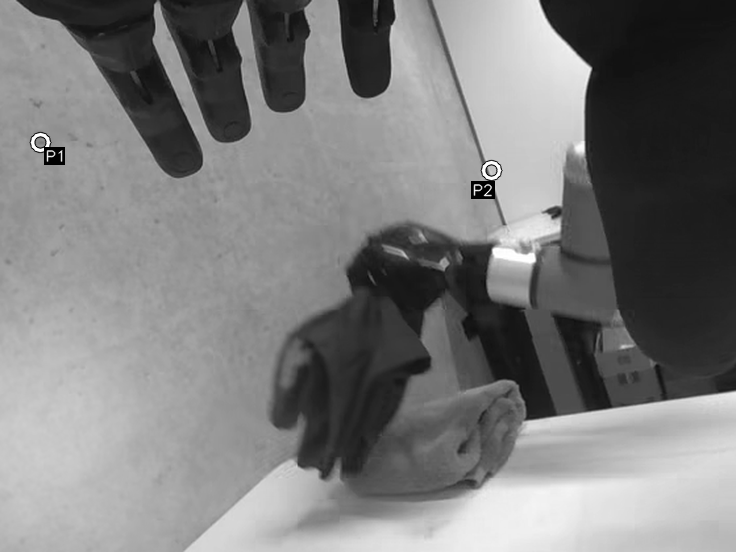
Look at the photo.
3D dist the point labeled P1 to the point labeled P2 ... 2.25 m
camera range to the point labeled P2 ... 2.66 m
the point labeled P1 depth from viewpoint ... 0.72 m
